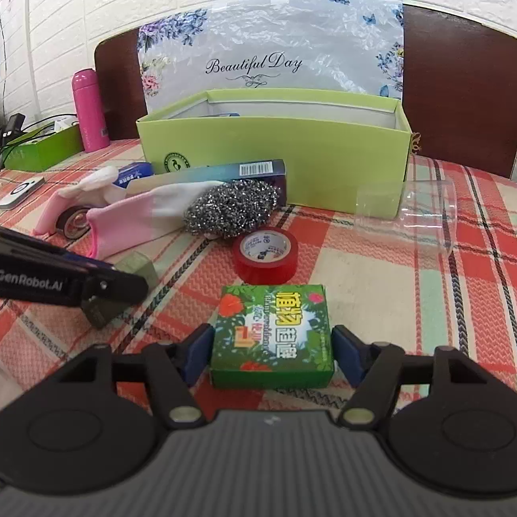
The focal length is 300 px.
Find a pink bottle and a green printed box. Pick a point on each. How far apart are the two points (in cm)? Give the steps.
Pink bottle: at (90, 109), depth ≈ 49.2 cm
Green printed box: at (273, 330), depth ≈ 13.4 cm
Difference across the image ≈ 53.2 cm
Depth difference = 49.2 − 13.4 = 35.8 cm
Total distance = √(difference across the image² + depth difference²) = √(53.2² + 35.8²) = 64.1 cm
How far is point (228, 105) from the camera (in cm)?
38.5
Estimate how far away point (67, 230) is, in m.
0.253
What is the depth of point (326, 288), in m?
0.199
